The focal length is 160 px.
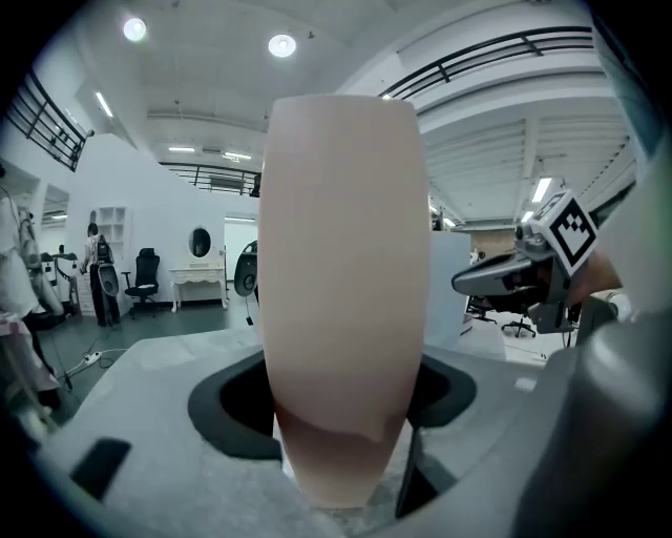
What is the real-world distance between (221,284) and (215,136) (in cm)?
637.5

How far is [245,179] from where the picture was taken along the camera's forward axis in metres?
4.598

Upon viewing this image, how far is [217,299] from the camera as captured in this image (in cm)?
278.0

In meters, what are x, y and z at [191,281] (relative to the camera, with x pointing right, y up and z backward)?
(-2.540, -0.305, -2.214)

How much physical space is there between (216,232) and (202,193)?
0.920 meters

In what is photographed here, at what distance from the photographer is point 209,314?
219.5cm

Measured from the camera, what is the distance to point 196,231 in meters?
2.522

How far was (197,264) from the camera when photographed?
2.484 metres

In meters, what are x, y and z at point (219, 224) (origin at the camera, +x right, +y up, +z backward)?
(-2.437, 0.831, -2.851)

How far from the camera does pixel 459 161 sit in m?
2.006

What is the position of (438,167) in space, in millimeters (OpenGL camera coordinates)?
(1871, 1760, -2334)

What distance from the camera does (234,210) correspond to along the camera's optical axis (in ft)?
13.712

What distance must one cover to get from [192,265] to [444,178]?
17.359 ft

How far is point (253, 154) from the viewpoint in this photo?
6137 millimetres

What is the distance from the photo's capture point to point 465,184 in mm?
2686
